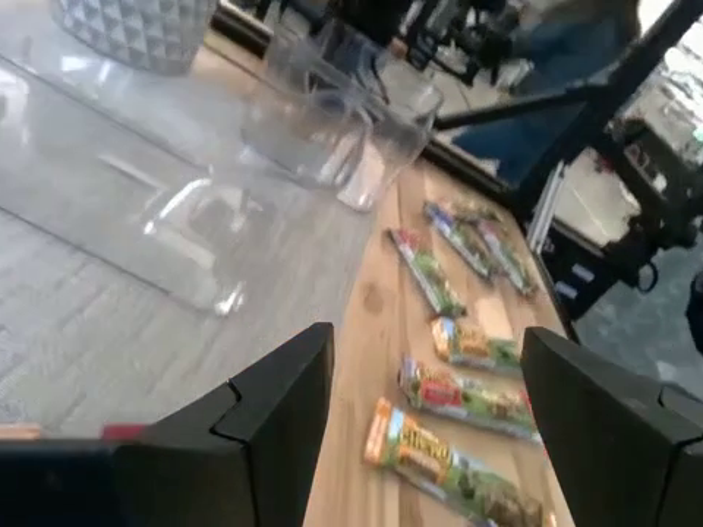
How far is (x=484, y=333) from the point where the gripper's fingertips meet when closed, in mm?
335

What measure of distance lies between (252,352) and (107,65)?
319 millimetres

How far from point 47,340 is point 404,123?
1.043 ft

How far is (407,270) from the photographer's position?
0.44 meters

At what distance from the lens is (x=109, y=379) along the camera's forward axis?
223 mm

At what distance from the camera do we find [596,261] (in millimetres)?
822

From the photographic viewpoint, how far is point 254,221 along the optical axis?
1.219 feet

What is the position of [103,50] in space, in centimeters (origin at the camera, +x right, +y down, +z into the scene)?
(-22.2, -19.2, 44.6)

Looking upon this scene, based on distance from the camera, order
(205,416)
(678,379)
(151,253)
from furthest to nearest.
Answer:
1. (678,379)
2. (151,253)
3. (205,416)

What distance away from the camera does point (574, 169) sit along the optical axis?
0.75 metres

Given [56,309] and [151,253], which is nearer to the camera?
[56,309]

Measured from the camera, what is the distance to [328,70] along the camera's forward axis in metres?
0.41

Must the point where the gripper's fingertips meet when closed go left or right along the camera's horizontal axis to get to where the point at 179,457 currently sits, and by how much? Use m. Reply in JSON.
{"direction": "left", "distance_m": 0.035}

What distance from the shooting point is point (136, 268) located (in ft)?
0.91

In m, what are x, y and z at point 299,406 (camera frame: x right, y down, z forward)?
(-0.008, 0.023, 0.078)

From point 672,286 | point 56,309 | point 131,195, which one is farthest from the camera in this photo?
point 672,286

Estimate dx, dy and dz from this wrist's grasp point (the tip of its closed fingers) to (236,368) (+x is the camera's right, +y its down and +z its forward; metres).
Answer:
(-0.081, 0.036, 0.154)

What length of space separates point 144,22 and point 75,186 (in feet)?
0.71

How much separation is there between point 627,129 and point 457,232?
61.3cm

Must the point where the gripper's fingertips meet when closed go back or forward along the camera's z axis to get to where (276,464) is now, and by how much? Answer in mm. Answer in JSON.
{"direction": "back", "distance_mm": 40}

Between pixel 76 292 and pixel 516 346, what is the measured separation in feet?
1.08

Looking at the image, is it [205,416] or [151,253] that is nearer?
[205,416]

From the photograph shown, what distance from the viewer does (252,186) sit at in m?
0.41

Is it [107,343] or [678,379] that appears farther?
[678,379]

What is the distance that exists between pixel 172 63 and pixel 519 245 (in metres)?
0.50

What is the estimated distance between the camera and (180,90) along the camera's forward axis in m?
0.47

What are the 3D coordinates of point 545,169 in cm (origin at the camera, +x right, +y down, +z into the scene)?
(31.8, -15.5, 75.1)
